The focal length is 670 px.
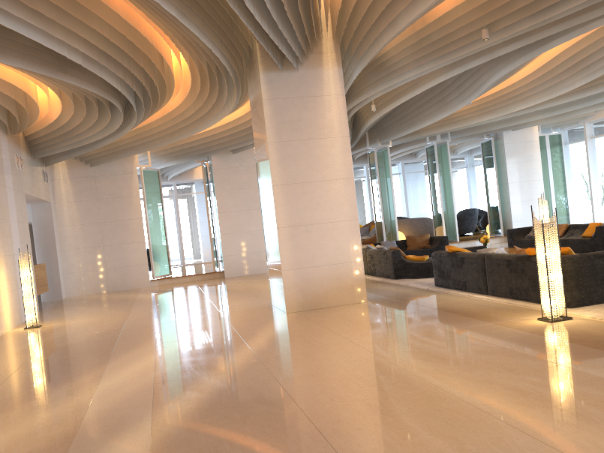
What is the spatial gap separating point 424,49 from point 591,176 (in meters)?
12.8

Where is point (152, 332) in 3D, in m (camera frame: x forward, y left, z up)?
(9.27, 2.07, -1.48)

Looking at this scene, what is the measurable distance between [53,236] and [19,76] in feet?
25.7

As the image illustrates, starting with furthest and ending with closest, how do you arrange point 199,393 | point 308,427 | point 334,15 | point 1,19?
1. point 334,15
2. point 1,19
3. point 199,393
4. point 308,427

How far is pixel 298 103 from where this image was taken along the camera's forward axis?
9.81 m

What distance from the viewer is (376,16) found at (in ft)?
26.8

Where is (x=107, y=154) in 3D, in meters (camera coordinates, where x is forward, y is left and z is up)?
(17.77, 5.13, 1.89)

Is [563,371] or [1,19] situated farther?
[1,19]

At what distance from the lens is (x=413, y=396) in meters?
4.52

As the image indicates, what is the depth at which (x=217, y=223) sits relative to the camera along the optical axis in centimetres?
1964

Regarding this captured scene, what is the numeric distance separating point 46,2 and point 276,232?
4313 millimetres

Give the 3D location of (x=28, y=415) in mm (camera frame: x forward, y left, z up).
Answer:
(5270, 2150, -1487)

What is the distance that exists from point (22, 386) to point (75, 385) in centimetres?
64

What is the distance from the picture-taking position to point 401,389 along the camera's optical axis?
4.73 meters

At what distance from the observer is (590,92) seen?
15.1 metres

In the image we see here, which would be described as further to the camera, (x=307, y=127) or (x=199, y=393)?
(x=307, y=127)

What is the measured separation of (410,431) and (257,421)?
3.53ft

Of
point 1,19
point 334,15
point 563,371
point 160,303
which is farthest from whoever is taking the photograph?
point 160,303

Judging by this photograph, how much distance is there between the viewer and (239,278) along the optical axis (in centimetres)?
1824

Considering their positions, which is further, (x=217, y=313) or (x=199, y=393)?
(x=217, y=313)

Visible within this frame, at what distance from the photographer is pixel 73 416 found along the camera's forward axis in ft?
16.6

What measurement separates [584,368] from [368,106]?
1119 centimetres

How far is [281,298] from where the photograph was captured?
997 cm
